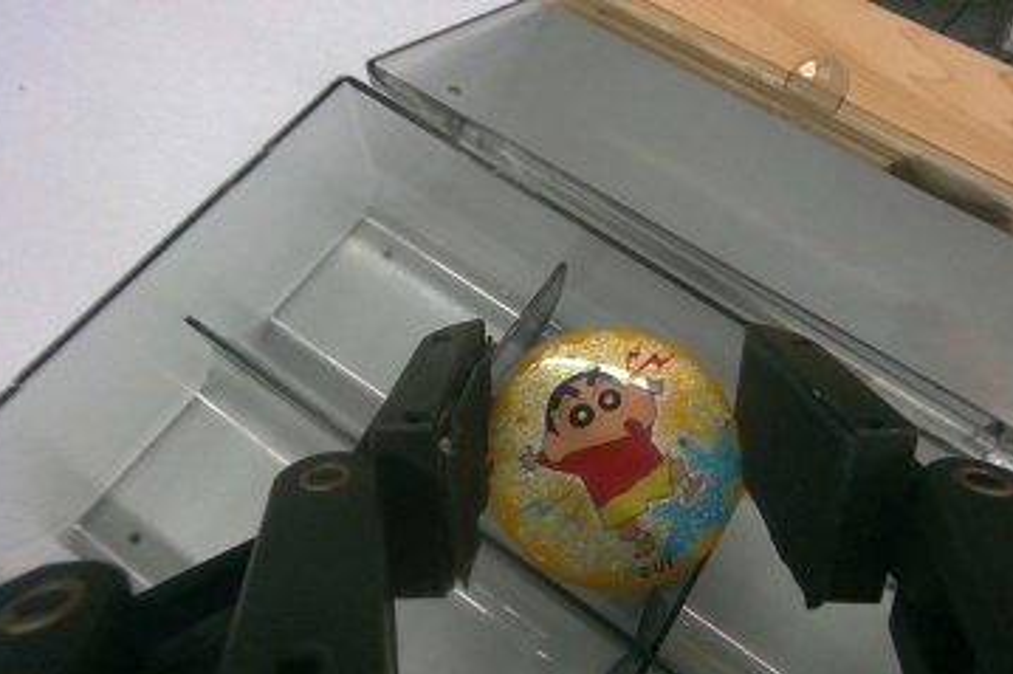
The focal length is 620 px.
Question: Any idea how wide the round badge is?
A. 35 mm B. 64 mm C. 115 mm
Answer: A. 35 mm

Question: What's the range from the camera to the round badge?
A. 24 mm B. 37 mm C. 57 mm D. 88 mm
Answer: D. 88 mm

